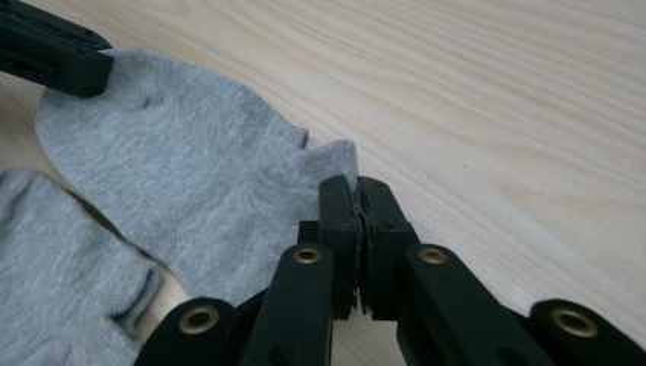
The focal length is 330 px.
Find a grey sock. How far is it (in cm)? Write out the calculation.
Pixel: (175, 150)
Opposite edges: (120, 230), (242, 86)
Size in pixels = √((242 - 120)² + (230 - 86)²) = 189 px
Real size ≈ 7.4 cm
Depth = focal length · real size / size in pixels = 330 · 7.4 / 189 = 12.9 cm
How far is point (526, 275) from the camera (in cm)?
11.7
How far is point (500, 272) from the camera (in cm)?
11.9
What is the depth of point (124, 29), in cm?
20.3
